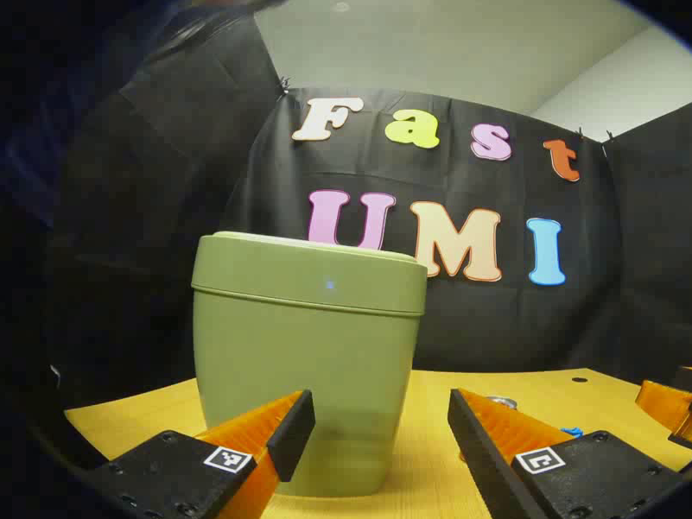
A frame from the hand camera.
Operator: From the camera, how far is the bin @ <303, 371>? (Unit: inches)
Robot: The camera is 6.7 inches from the bin @ <303, 371>.
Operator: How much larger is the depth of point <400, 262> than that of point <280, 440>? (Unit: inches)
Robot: I'd say 3.9 inches.
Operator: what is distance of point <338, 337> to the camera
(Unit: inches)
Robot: Around 6.8 inches.
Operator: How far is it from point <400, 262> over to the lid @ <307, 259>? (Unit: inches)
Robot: Approximately 2.5 inches.
